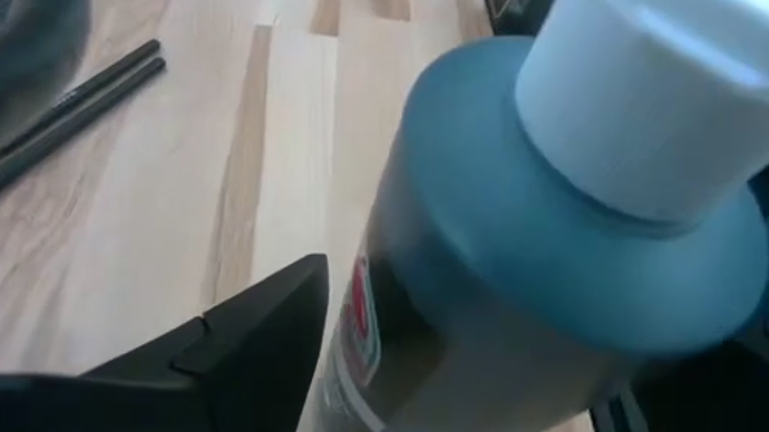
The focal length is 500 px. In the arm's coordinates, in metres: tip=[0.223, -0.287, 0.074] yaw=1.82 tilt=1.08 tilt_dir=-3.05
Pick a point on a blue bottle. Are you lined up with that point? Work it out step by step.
Blue bottle: at (644, 253)
Where the gripper would land if lowered vertically: (390, 403)
Offset right in the picture ≈ -0.001 m
Offset up in the picture ≈ -0.027 m (measured parallel to the ground, though from here the point appears above the landing spot)
Picture right, in the arm's axes = (cos(yaw), sin(yaw)) = (cos(1.82), sin(1.82)) = (-0.247, 0.969)
Picture up, in the arm's axes = (-sin(yaw), cos(yaw)) = (-0.969, -0.247)
Move = offset right * picture right + offset up * picture up = -0.001 * (-0.247, 0.969) + (-0.027) * (-0.969, -0.247) = (0.026, 0.006) m
Target = tip + move = (0.223, -0.287) + (0.026, 0.006) = (0.249, -0.281) m
Distance to move = sqrt(0.026^2 + 0.006^2) = 0.027 m
Lined up (within 0.02 m)? 0.027 >= 0.02, so no
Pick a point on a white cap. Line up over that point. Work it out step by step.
White cap: at (712, 79)
Where the gripper would land if lowered vertically: (390, 403)
Offset right in the picture ≈ -0.006 m (measured parallel to the ground, though from here the point appears right of the landing spot)
Offset up in the picture ≈ -0.022 m (measured parallel to the ground, though from here the point appears above the landing spot)
Picture right, in the arm's axes = (cos(yaw), sin(yaw)) = (cos(1.82), sin(1.82)) = (-0.247, 0.969)
Picture up, in the arm's axes = (-sin(yaw), cos(yaw)) = (-0.969, -0.247)
Move = offset right * picture right + offset up * picture up = -0.006 * (-0.247, 0.969) + (-0.022) * (-0.969, -0.247) = (0.023, 0.000) m
Target = tip + move = (0.223, -0.287) + (0.023, 0.000) = (0.246, -0.287) m
Distance to move = sqrt(0.023^2 + 0.000^2) = 0.023 m
Lined up before the move (within 0.02 m)? 0.023 >= 0.02, so no
